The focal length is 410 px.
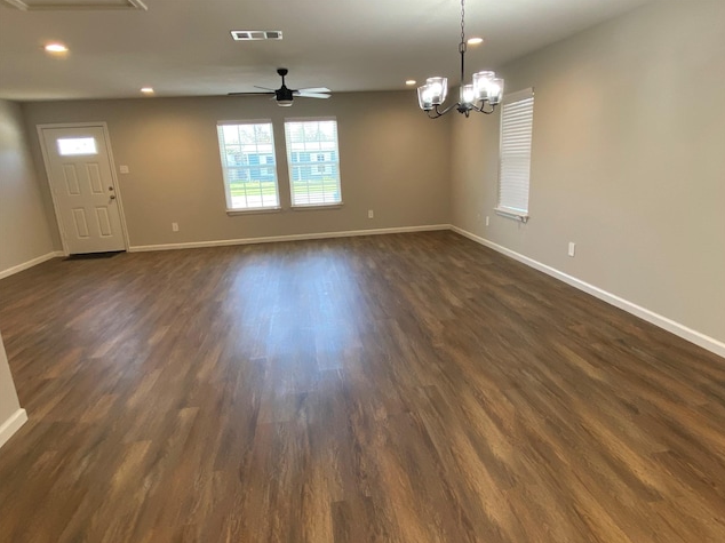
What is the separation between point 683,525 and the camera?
1.56 m

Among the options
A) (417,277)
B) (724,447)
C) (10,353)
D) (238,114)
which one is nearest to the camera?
(724,447)

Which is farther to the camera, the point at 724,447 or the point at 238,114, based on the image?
the point at 238,114

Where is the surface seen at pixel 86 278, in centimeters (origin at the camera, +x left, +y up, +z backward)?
(385, -10, -567)

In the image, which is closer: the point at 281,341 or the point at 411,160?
the point at 281,341

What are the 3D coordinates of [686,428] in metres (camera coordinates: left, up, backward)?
(-1.67, -0.81, -2.09)

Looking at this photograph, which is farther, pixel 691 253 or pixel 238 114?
pixel 238 114

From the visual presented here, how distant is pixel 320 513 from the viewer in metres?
1.70

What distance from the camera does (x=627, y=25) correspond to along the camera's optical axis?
3.37m

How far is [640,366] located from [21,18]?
493 centimetres

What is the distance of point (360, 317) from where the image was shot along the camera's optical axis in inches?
150

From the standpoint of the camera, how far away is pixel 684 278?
3.06 meters

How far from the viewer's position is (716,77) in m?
2.70

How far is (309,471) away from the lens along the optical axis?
193 centimetres

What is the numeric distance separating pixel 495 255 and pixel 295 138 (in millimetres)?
3991

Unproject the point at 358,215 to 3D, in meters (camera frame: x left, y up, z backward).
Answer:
(0.07, 1.05, -7.62)

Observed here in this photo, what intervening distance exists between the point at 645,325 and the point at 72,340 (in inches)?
194

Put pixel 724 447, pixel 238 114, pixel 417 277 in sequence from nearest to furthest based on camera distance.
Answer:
pixel 724 447 < pixel 417 277 < pixel 238 114

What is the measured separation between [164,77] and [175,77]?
5.1 inches

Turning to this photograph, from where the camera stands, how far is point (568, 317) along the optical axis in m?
3.59

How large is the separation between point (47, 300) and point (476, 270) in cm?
516

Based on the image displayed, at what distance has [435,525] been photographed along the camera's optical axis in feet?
5.30

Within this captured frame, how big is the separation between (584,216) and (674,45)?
158 centimetres
